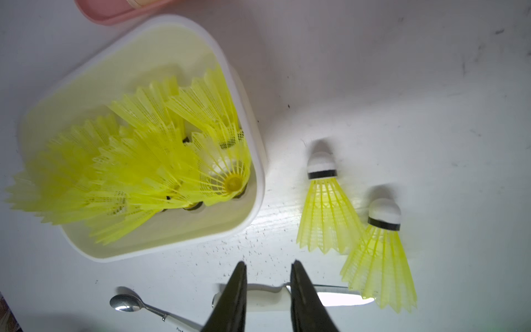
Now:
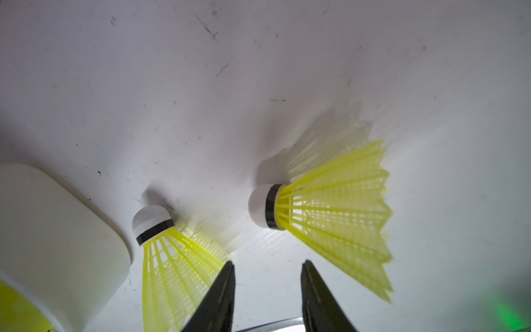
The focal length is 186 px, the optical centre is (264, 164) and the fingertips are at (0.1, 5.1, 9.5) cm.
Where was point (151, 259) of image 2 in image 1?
[315, 193]
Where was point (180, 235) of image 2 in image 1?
[339, 187]
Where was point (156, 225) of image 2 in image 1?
[325, 170]
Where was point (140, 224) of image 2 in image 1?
[316, 164]
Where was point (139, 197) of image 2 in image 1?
[308, 142]
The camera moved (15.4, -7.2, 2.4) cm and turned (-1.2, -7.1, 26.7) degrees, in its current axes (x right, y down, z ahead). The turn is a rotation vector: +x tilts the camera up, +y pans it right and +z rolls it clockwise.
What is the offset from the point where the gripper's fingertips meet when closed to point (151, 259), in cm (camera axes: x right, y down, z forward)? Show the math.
Match in image 1: (315, 193)
Lens distortion: small
Corrected for the turn = (315, 193) rotated by (1.2, 7.1, -26.7) degrees = (347, 158)
Disparity in x = 347 - 151 = 196 px
Pixels from centre = 347 - 264 = 83 px
Depth = (focal length * move right - pixels from centre * move ahead) / disparity = (186 * 15.4 - 83 * 2.4) / 196 = (2864.4 - 199.2) / 196 = 2665.2 / 196 = 13.6 cm
Right of the camera ~ -8.3 cm
Down from the camera ~ 6.5 cm
From the fingertips = (right, down, depth) - fingertips = (-8.3, 6.5, 13.6) - (0.1, 5.1, 9.5) = (-8.4, 1.4, 4.1) cm
Between the fingers? no
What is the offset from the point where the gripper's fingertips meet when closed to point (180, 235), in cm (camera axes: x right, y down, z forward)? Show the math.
Match in image 1: (339, 187)
Lens distortion: small
Corrected for the turn = (339, 187) rotated by (1.2, 7.1, -26.7) degrees = (368, 141)
Disparity in x = 368 - 180 = 188 px
Pixels from centre = 368 - 264 = 104 px
Depth = (focal length * move right - pixels from centre * move ahead) / disparity = (186 * 15.4 - 104 * 2.4) / 188 = (2864.4 - 249.6) / 188 = 2614.8 / 188 = 13.9 cm
Right of the camera ~ -6.3 cm
Down from the camera ~ 4.9 cm
From the fingertips = (right, down, depth) - fingertips = (-6.3, 4.9, 13.9) - (0.1, 5.1, 9.5) = (-6.4, -0.2, 4.4) cm
Between the fingers? no
